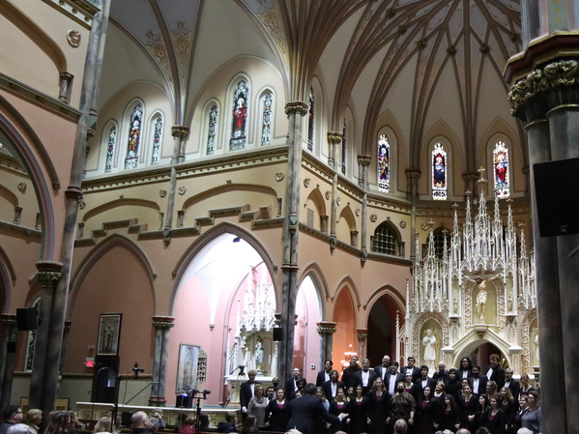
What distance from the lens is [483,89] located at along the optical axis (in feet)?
82.2

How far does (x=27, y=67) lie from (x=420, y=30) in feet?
49.1

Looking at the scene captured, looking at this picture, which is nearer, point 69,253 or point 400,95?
point 69,253

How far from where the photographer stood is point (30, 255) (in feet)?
66.0

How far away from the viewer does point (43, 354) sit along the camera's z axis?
1260 centimetres

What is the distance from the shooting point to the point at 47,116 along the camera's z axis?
13275 millimetres

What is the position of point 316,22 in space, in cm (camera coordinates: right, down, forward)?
(89, -597, 2019)

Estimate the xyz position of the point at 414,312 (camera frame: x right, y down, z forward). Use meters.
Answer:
(4.18, 3.20, 21.01)

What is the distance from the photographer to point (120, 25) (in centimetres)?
2256

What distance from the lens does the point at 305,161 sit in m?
20.1

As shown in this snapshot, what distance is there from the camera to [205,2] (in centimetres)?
2148

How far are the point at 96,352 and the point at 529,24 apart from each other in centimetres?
1897

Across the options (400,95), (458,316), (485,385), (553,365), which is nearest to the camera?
(553,365)

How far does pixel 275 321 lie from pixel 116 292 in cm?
640

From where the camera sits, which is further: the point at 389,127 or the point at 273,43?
the point at 389,127

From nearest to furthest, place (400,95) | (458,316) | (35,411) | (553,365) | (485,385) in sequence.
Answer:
1. (553,365)
2. (35,411)
3. (485,385)
4. (458,316)
5. (400,95)

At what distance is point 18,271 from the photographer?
64.9 feet

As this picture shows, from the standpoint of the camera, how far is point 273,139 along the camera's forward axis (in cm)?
2055

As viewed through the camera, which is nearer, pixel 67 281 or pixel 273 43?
pixel 67 281

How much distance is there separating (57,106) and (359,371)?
813cm

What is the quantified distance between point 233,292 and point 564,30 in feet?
60.0

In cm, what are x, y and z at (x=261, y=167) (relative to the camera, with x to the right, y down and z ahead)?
(-83, -152, 2037)

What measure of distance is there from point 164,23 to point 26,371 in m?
12.0
